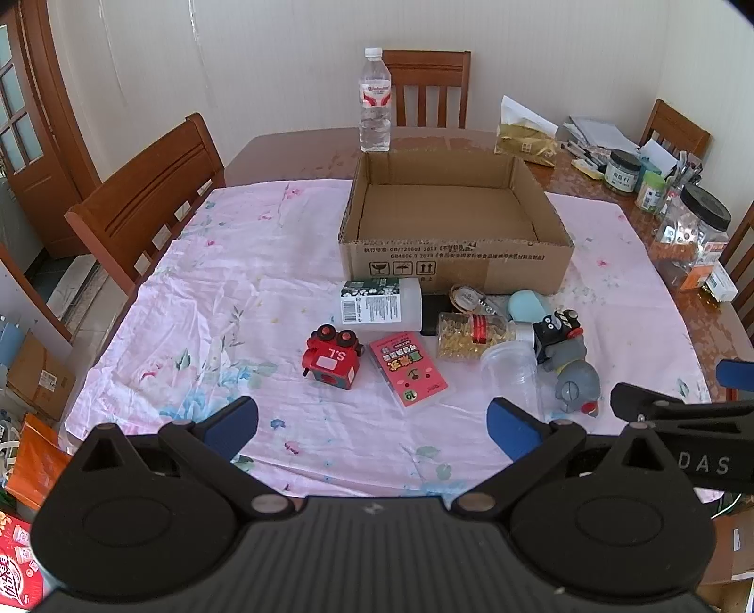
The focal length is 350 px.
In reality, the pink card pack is 0.047 m wide.
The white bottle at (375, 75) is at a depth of 0.529 m.
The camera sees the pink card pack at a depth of 0.318 m.
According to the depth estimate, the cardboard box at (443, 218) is 0.468 m from the camera.
